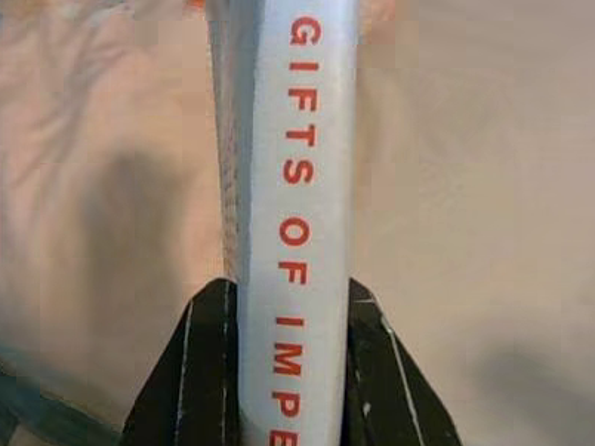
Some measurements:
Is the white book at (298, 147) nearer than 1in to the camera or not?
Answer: No.
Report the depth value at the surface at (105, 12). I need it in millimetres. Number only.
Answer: 501
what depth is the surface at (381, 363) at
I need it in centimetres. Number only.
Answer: 7.6
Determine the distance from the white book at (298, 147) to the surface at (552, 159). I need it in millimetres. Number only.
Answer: 529
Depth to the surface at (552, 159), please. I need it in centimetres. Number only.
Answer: 54.7
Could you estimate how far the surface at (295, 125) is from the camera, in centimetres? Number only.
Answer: 6.7
